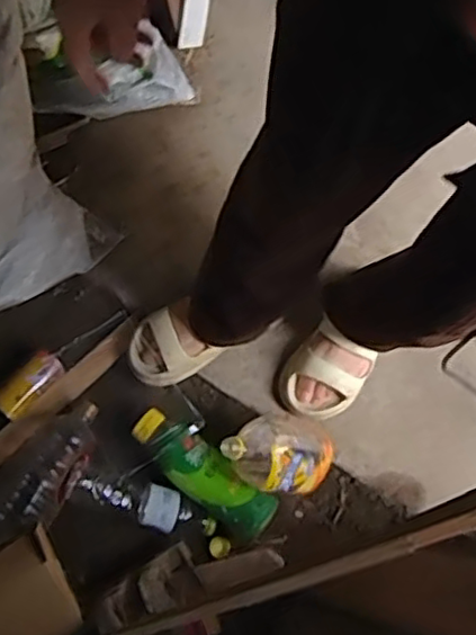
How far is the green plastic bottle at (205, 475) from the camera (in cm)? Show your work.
Edges: (137, 419), (266, 529)
Actual size ≈ 25.2 cm
Apparent size = √((266 − 137)² + (529 − 419)²) = 170 px
Focal length ≈ 700 px
Distance = focal length × actual size / apparent size = 700 × 25.2 / 170 = 103.8 cm
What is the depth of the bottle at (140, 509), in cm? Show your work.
Edges: (76, 481), (208, 525)
Actual size ≈ 20.3 cm
Apparent size = √((208 − 76)² + (525 − 481)²) = 139 px
Distance = focal length × actual size / apparent size = 700 × 20.3 / 139 = 102.2 cm
